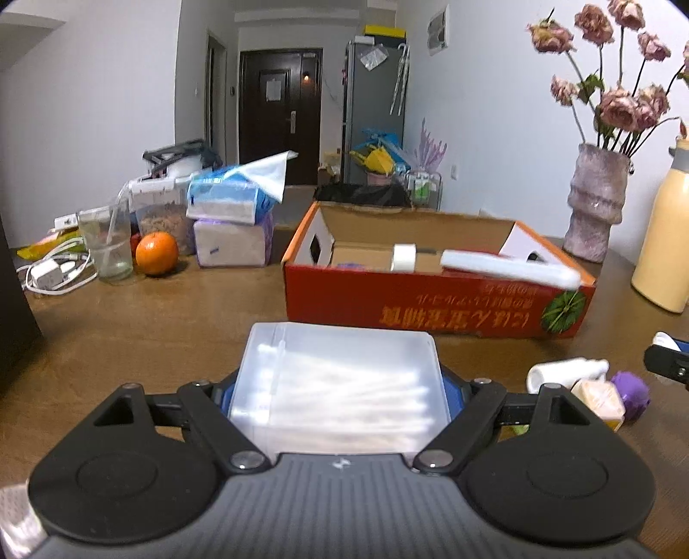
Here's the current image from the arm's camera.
Operator: Which is farther away in this picture, the red cardboard box at (431, 305) or the tape roll at (404, 257)?
Robot: The tape roll.
Operator: What is the distance between the brown table at (151, 336) and the red cardboard box at (431, 305), measured point to point?
Robot: Approximately 0.28 m.
Operator: How far does the camera sit from the brown table at (151, 336)?
Robot: Approximately 0.28 m.
Operator: How far does the camera sit from the spot at (427, 156)?
Robot: Approximately 2.21 m.
Operator: Which is the more faraway one, the spot at (411, 348) or the spot at (354, 107)?
Robot: The spot at (354, 107).
Operator: Depth-wise, which is further back, the spot at (463, 446) or the spot at (370, 179)?
Robot: The spot at (370, 179).
Operator: Report the depth value at the spot at (102, 171).
Robot: Approximately 2.09 m.
